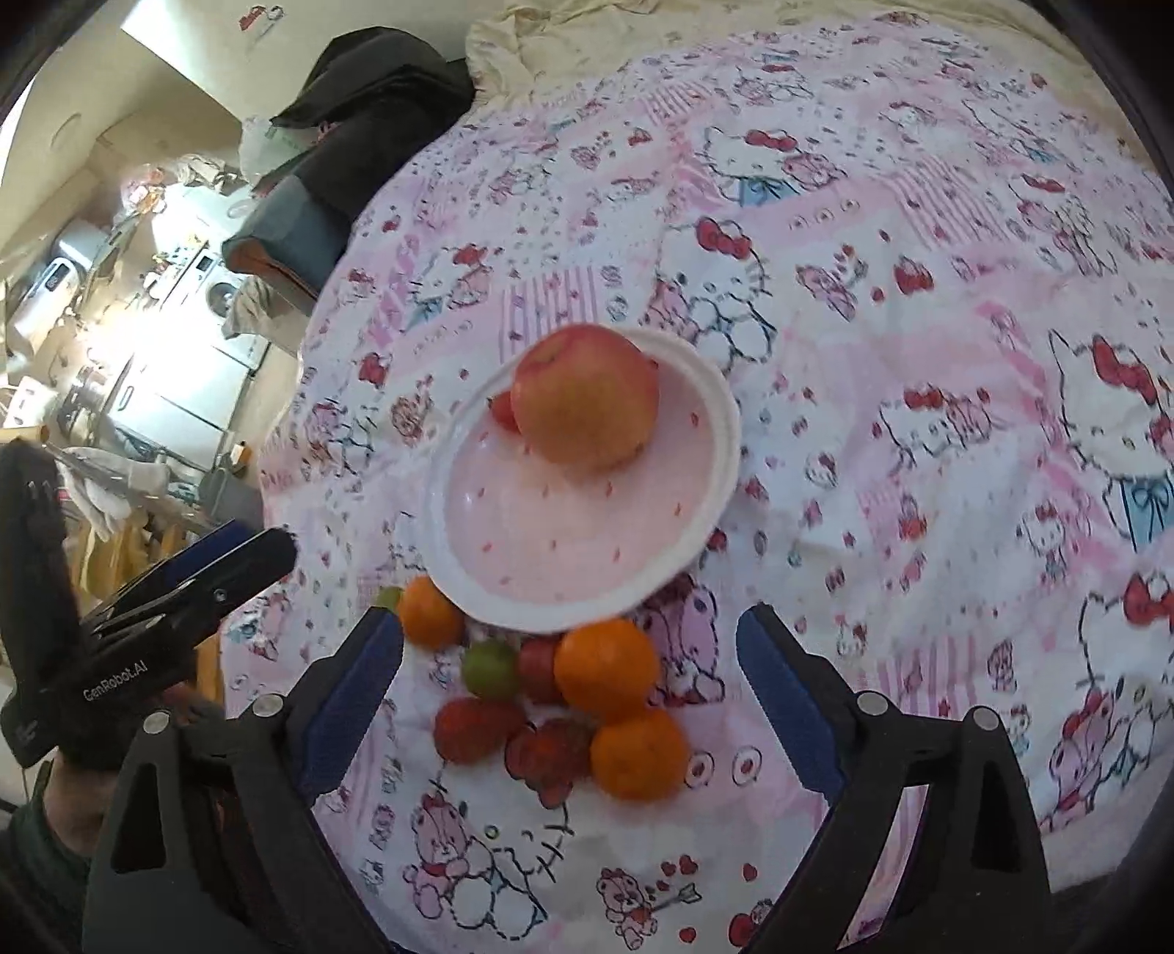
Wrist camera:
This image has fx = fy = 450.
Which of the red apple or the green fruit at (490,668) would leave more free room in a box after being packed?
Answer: The green fruit
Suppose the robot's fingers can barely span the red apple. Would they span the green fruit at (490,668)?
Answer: Yes
